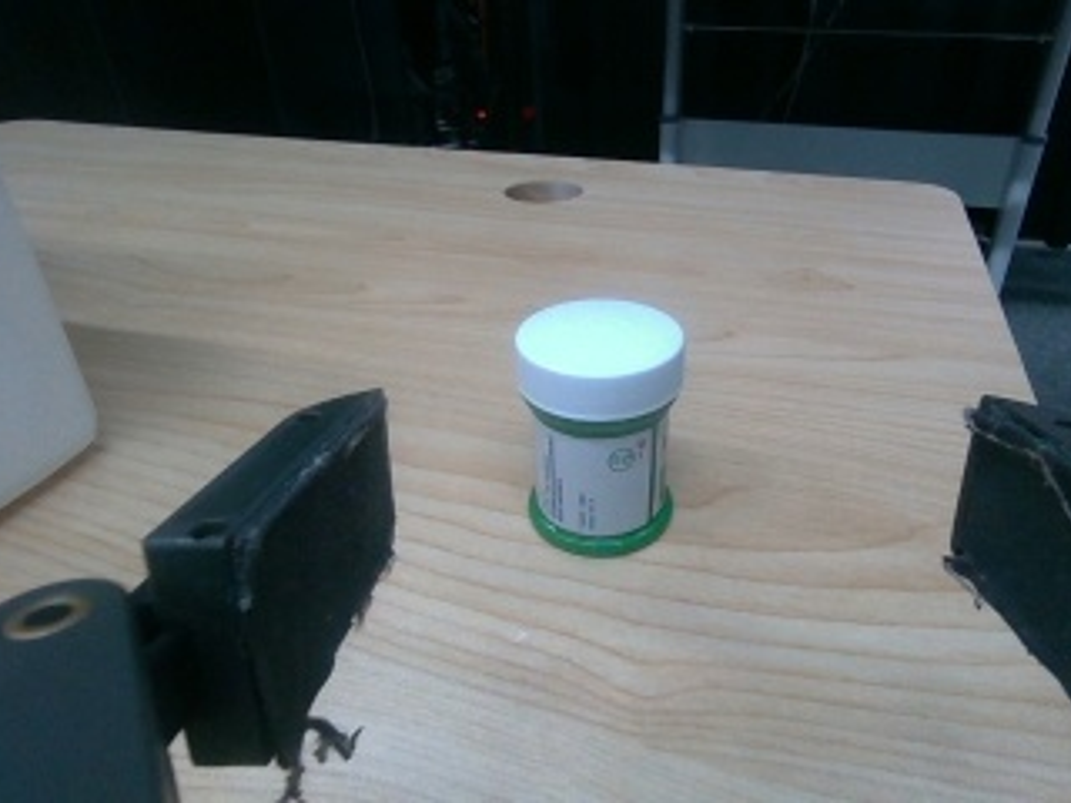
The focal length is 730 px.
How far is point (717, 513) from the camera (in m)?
0.20
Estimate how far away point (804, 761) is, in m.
0.14
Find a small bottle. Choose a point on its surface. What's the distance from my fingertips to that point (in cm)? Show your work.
Where the fingertips would meet: pixel (658, 457), depth ≈ 11.2 cm
Small bottle: pixel (600, 346), depth ≈ 16.4 cm
Ahead = object depth − fingertip depth = 16.4 − 11.2 = 5.2 cm
Right of the fingertips ≈ -0.9 cm
Down from the fingertips ≈ -2.1 cm
Total distance = √(ahead² + right² + down²) = √(5.2² + (-0.9)² + (-2.1)²) = 5.7 cm
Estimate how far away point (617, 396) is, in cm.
15.9
